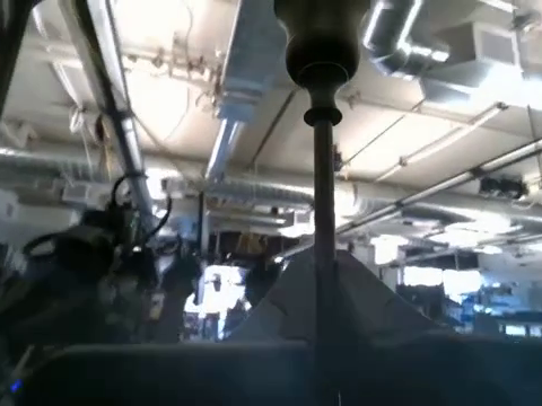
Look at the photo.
Input: What distance is the thin stem near (321, 193) from the camera at? Measure in feet.
Output: Around 0.3 ft.
Input: What distance is the surface at (386, 211) from the camera at? Measure in feet.
Output: Around 16.4 ft.
Input: What distance is the surface at (349, 195) from the camera at? Measure in feet.
Output: Around 15.9 ft.
